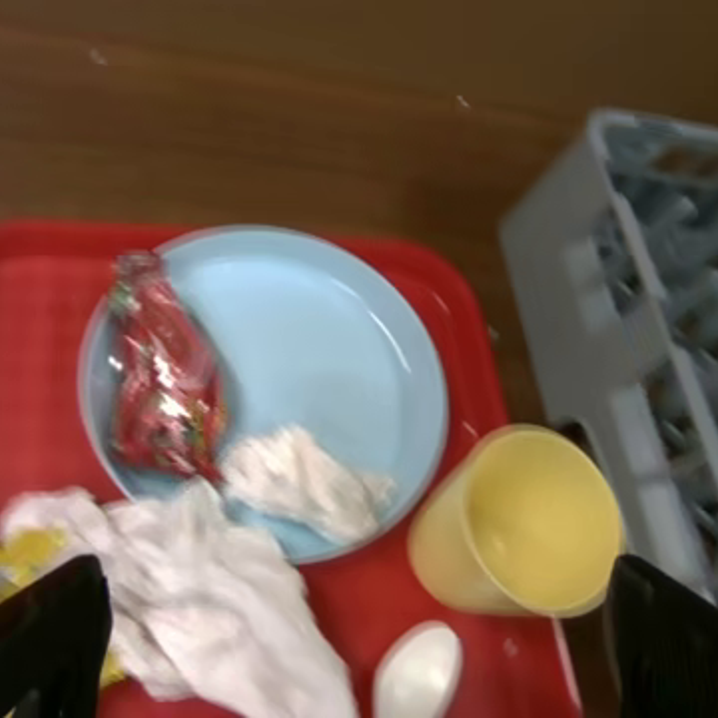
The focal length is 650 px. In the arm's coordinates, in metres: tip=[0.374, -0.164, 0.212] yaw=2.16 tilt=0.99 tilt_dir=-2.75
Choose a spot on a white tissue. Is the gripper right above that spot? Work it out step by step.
White tissue: at (218, 641)
Where the gripper would land: (217, 671)
Error right in the image ≈ -0.001 m
Error up in the image ≈ 0.011 m
Image right, in the arm's axes = (cos(yaw), sin(yaw)) = (cos(2.16), sin(2.16)) = (-0.556, 0.831)
Image up, in the arm's axes = (-sin(yaw), cos(yaw)) = (-0.831, -0.556)
Move = error right · image right + error up · image up = -0.001 · (-0.556, 0.831) + 0.011 · (-0.831, -0.556) = (-0.009, -0.007) m
Goal = tip + move = (0.374, -0.164) + (-0.009, -0.007) = (0.365, -0.171) m
Distance to move = √((-0.009)² + (-0.007)²) = 0.011 m
Lined up (within 0.02 m)? 0.011 < 0.02, so yes
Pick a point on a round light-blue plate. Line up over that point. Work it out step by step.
Round light-blue plate: at (316, 332)
Where the gripper would land: (217, 671)
Error right in the image ≈ 0.037 m
Error up in the image ≈ 0.176 m
Image right, in the arm's axes = (cos(yaw), sin(yaw)) = (cos(2.16), sin(2.16)) = (-0.556, 0.831)
Image up, in the arm's axes = (-sin(yaw), cos(yaw)) = (-0.831, -0.556)
Move = error right · image right + error up · image up = 0.037 · (-0.556, 0.831) + 0.176 · (-0.831, -0.556) = (-0.167, -0.067) m
Goal = tip + move = (0.374, -0.164) + (-0.167, -0.067) = (0.207, -0.231) m
Distance to move = √((-0.167)² + (-0.067)²) = 0.180 m
Lined up before moving (within 0.02 m)? 0.180 ≥ 0.02, so no
